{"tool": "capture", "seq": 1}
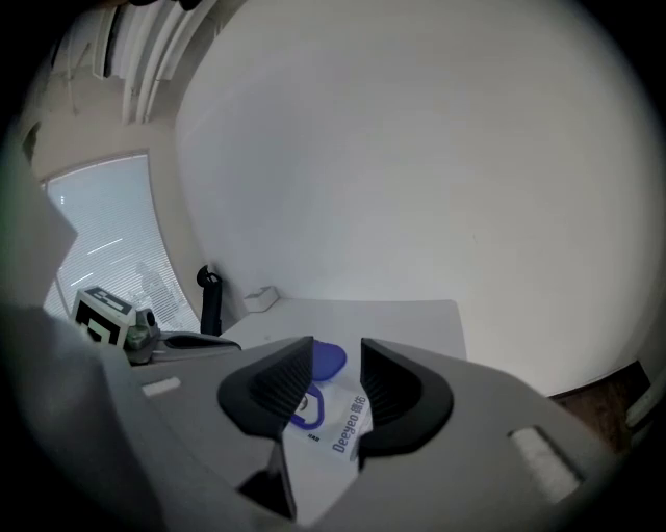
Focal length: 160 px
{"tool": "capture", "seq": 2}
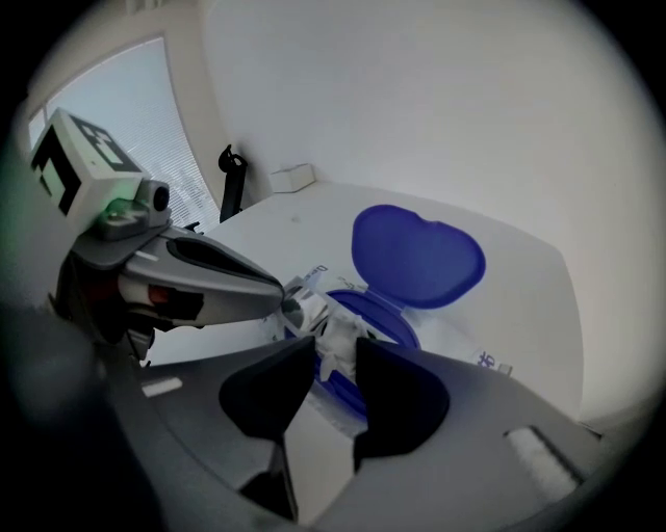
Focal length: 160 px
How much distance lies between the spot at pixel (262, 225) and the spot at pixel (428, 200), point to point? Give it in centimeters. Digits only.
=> 39.0
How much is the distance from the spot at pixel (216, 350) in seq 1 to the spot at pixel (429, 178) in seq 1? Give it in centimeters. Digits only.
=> 47.4
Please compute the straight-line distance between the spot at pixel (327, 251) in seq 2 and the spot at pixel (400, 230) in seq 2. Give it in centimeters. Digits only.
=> 13.0
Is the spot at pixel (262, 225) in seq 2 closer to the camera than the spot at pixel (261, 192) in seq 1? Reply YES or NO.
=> YES
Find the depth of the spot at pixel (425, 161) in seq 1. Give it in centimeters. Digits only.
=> 28.2
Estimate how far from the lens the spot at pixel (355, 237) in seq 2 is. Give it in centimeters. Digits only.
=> 14.3
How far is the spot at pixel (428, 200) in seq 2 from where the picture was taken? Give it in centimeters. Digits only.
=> 31.6
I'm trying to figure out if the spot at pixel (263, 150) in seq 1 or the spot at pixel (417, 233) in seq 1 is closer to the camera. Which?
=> spot at pixel (417, 233) in seq 1
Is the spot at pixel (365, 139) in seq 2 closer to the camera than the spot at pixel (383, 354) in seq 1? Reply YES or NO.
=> NO
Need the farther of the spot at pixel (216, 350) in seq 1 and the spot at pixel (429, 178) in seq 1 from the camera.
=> spot at pixel (429, 178) in seq 1
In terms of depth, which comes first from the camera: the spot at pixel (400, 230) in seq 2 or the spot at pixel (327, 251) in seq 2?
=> spot at pixel (400, 230) in seq 2
